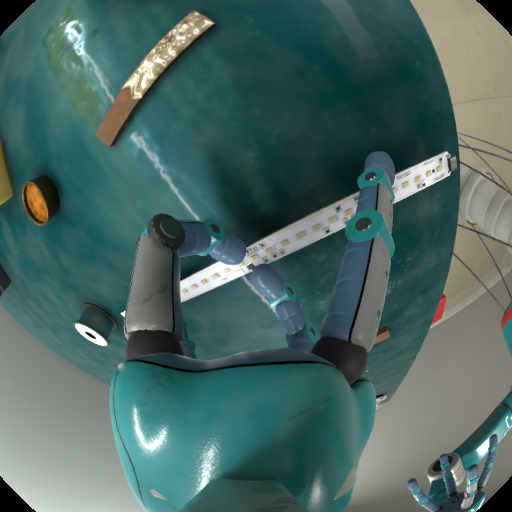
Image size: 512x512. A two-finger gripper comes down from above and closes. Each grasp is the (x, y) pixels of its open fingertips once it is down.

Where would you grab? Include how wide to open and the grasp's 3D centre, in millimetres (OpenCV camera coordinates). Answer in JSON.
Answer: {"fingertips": [[32, 164], [58, 228]], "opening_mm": 62, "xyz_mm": [-172, -48, 95]}

